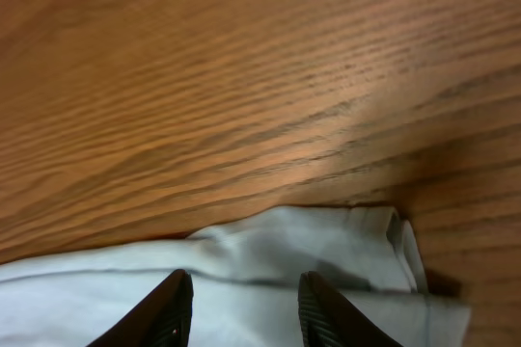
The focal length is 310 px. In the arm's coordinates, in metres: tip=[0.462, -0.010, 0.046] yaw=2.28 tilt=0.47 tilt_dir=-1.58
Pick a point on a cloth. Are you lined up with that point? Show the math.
Cloth: pixel (48, 300)
Going straight down, the gripper lands at: (285, 233)
Offset right in the image: about -0.166 m
Offset up in the image: about -0.069 m
Image right, in the arm's axes = (cos(yaw), sin(yaw)) = (cos(2.28), sin(2.28)) = (-0.651, 0.759)
Image up, in the arm's axes = (-sin(yaw), cos(yaw)) = (-0.759, -0.651)
Move = offset right * image right + offset up * image up = -0.166 * (-0.651, 0.759) + (-0.069) * (-0.759, -0.651) = (0.160, -0.081) m
New position = tip + move = (0.462, -0.010) + (0.160, -0.081) = (0.622, -0.091) m
Length of the move = sqrt(0.160^2 + (-0.081)^2) = 0.179 m
Lined up (within 0.02 m)? 0.179 >= 0.02, so no
